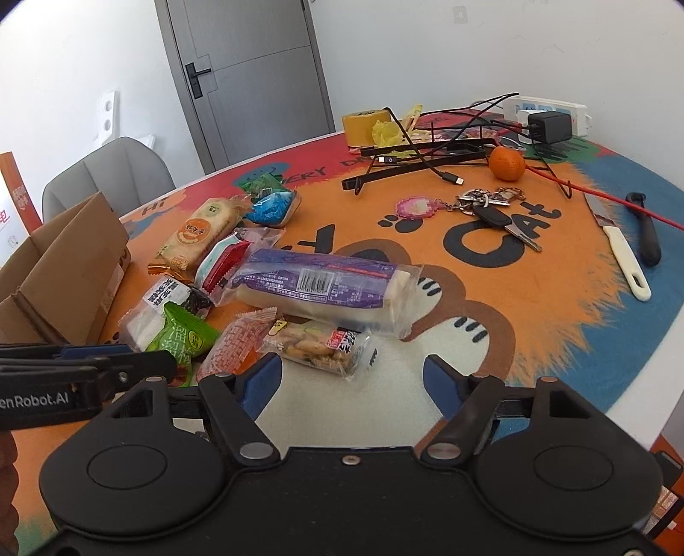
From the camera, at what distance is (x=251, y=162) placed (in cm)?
55.7

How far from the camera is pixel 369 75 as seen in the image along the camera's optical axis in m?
1.19

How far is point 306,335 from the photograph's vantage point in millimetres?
182

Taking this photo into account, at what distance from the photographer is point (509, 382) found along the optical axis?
0.15 meters

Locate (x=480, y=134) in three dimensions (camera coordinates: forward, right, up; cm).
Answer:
(41.1, 19.2, 21.9)

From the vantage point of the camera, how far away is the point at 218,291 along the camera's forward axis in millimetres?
236

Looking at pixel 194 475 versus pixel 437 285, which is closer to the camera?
pixel 194 475

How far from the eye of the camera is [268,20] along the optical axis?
137.8 cm

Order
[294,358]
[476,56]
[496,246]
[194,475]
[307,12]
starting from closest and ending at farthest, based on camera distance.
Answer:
[194,475], [294,358], [496,246], [476,56], [307,12]

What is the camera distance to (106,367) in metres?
0.11

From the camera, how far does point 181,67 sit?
135.6 centimetres

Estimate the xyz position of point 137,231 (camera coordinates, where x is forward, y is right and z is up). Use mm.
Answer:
(425, -343, 81)

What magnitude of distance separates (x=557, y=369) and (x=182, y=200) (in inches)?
21.74

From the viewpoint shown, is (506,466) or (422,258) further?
(422,258)

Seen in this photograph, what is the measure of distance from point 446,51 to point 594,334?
2.903 feet

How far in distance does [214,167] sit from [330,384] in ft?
6.55

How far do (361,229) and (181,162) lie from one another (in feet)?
6.22

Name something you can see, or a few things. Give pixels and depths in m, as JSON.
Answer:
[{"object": "orange tabletop mat", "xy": [555, 273], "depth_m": 0.201}, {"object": "purple bread wrapper", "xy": [320, 286], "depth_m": 0.192}]
